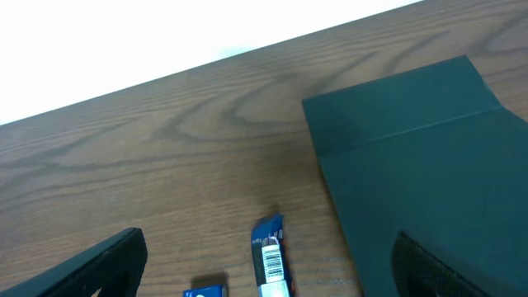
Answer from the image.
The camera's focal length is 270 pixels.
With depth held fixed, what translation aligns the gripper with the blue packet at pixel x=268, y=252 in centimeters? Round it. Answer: Approximately 0 cm to the right and 12 cm down.
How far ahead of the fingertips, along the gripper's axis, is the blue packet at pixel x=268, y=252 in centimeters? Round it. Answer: The blue packet at pixel x=268, y=252 is 11 cm ahead.
